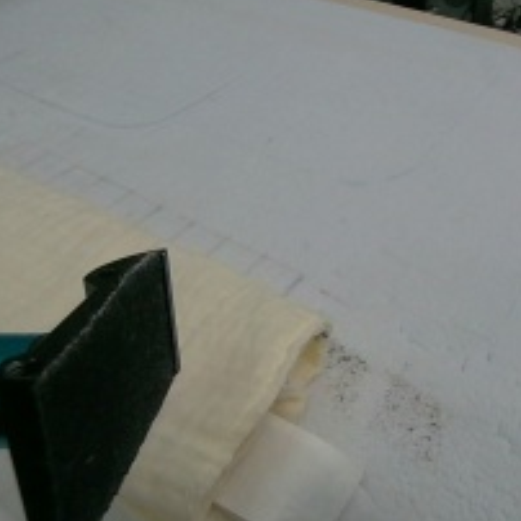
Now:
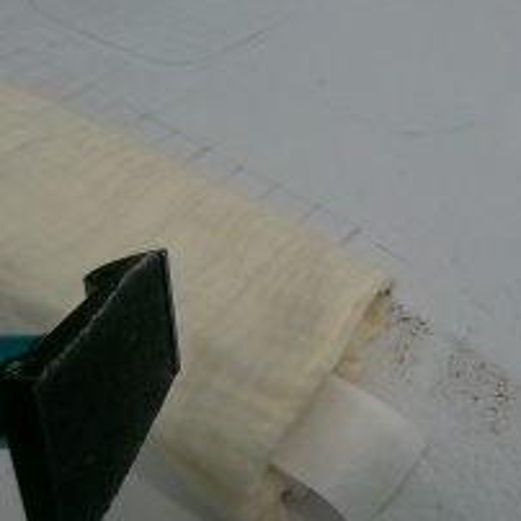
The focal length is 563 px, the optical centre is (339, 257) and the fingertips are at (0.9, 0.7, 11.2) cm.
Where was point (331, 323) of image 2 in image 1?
[267, 367]
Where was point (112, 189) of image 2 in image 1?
[66, 252]
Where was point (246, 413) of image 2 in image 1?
[187, 457]
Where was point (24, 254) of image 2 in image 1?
out of view
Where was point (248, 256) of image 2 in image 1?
[194, 308]
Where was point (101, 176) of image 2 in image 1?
[56, 241]
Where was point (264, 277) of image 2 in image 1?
[208, 327]
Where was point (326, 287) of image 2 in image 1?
[263, 334]
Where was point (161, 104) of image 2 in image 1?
[116, 166]
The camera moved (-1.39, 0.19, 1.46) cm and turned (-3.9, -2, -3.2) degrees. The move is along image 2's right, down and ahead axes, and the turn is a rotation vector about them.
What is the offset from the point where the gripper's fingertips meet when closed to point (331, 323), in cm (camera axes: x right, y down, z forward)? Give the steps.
Same point in image 1: (267, 367)
Lens distortion: small
Corrected for the turn = (267, 367) rotated by (3.9, 2, 3.2) degrees = (283, 324)
Shift in x = 283 − 331 = -48 px
Pixels from centre = 283 − 339 = -56 px
Depth = (focal length × move right − pixels from centre × move ahead) / shift = (563 × (-1.39) − (-56) × 1.46) / (-48) = (-782.57 − (-81.76)) / (-48) = -700.81 / (-48) = 14.6 cm
Right of the camera = (x − centre x) × depth / focal length = (331 − 339) × 14.6 / 563 = -0.2 cm
Down from the camera = (y − centre y) × depth / focal length = (323 − 257) × 14.6 / 563 = 1.7 cm
From the fingertips = (right, down, depth) − fingertips = (-0.2, 1.7, 14.6) − (0.9, 0.7, 11.2) = (-1.1, 1.0, 3.4) cm
Between the fingers? no
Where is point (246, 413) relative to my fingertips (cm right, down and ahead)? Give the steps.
Same point in image 1: (187, 457)
Lens distortion: small
Corrected for the turn = (187, 457) rotated by (3.9, 2, 3.2) degrees = (201, 405)
Shift in x = 201 − 246 = -45 px
Pixels from centre = 201 − 339 = -138 px
Depth = (focal length × move right − pixels from centre × move ahead) / shift = (563 × (-1.39) − (-138) × 1.46) / (-45) = (-782.57 − (-201.48)) / (-45) = -581.09 / (-45) = 12.9 cm
Right of the camera = (x − centre x) × depth / focal length = (246 − 339) × 12.9 / 563 = -2.1 cm
Down from the camera = (y − centre y) × depth / focal length = (413 − 257) × 12.9 / 563 = 3.6 cm
From the fingertips = (right, down, depth) − fingertips = (-2.1, 3.6, 12.9) − (0.9, 0.7, 11.2) = (-3.0, 2.9, 1.7) cm
Between the fingers? no
